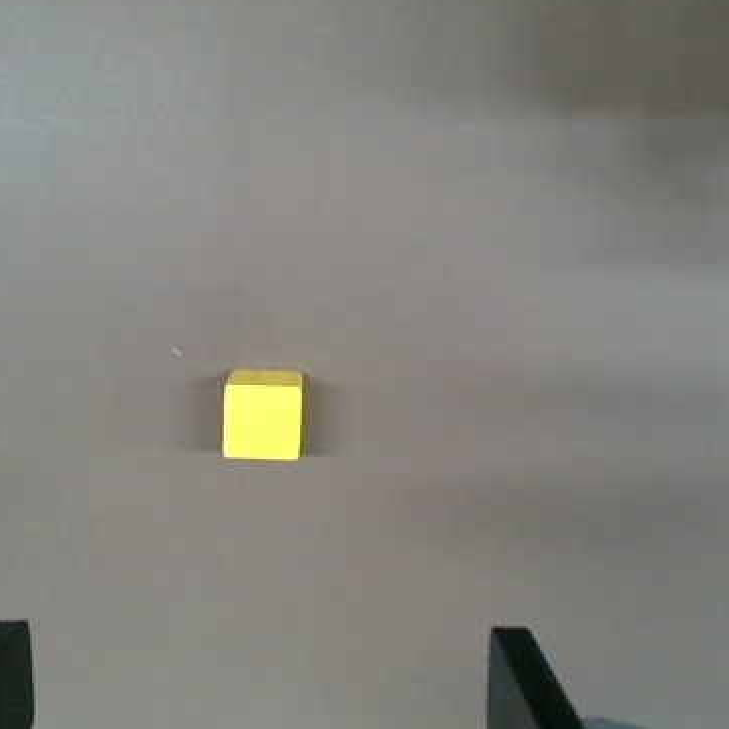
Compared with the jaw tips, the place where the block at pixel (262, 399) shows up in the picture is higher.
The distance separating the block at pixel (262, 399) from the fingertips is 33.0 cm.
